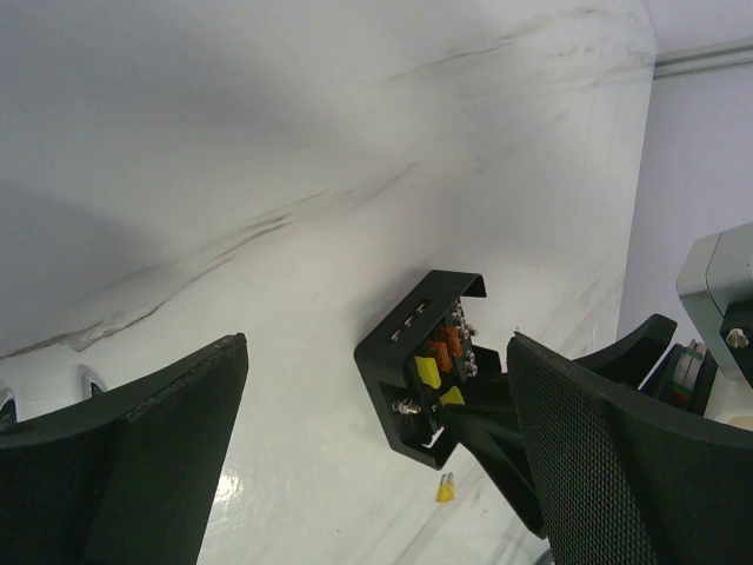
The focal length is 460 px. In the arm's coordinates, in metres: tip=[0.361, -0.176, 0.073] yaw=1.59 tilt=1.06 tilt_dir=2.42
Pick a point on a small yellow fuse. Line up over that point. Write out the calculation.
Small yellow fuse: pixel (445, 494)
Where the gripper would land: (241, 310)
Gap right in the image ≈ 0.158 m
Gap up in the image ≈ -0.167 m
Image right, in the arm's axes = (cos(yaw), sin(yaw)) = (cos(1.59), sin(1.59)) = (-0.019, 1.000)
Image up, in the arm's axes = (-sin(yaw), cos(yaw)) = (-1.000, -0.019)
Move = gap right × image right + gap up × image up = 0.158 × (-0.019, 1.000) + (-0.167) × (-1.000, -0.019) = (0.164, 0.161) m
New position = tip + move = (0.361, -0.176) + (0.164, 0.161) = (0.525, -0.015) m
Distance to move = √(0.164² + 0.161²) = 0.230 m
Lined up already (within 0.02 m)? 0.230 ≥ 0.02, so no
